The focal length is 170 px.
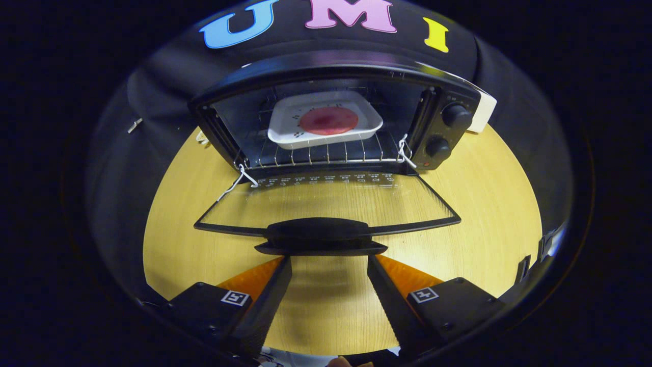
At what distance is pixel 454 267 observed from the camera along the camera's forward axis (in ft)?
0.582

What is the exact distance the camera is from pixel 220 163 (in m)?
0.315

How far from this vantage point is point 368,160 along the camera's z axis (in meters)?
0.212

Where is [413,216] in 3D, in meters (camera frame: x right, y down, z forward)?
(0.123, 0.044, 0.222)

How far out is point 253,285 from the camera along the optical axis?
89 mm

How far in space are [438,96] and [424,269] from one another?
0.253 m

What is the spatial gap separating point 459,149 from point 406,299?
1.273 ft

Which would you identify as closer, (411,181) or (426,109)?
(426,109)

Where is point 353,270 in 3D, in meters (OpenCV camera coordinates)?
(0.029, 0.119, 0.192)

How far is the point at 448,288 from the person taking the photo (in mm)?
60

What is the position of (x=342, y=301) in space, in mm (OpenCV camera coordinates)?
(16, 166, 171)

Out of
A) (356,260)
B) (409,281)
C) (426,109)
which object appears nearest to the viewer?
(409,281)

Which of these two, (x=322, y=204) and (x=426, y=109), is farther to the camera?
(x=322, y=204)

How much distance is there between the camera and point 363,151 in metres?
0.212

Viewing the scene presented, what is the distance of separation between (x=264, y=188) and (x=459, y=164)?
38.6cm

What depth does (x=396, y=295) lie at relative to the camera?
0.075 meters

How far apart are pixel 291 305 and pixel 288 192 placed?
0.194 m

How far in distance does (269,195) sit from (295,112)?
0.156 m

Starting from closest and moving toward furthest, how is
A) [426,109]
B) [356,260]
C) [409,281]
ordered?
[409,281]
[426,109]
[356,260]

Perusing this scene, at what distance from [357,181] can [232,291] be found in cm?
22.7

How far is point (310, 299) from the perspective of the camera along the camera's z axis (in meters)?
0.175

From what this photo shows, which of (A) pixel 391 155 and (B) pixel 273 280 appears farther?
(A) pixel 391 155

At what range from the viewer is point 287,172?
243mm
